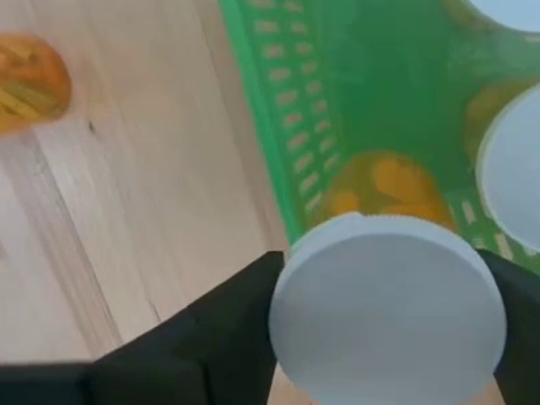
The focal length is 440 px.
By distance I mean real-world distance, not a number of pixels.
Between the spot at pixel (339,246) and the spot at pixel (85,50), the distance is 16.7 cm.
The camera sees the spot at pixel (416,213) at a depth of 11.5 cm.
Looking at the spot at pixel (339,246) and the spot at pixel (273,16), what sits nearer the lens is the spot at pixel (339,246).
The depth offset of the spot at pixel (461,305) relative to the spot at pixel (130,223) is -14.6 cm.
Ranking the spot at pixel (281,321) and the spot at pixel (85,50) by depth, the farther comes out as the spot at pixel (85,50).
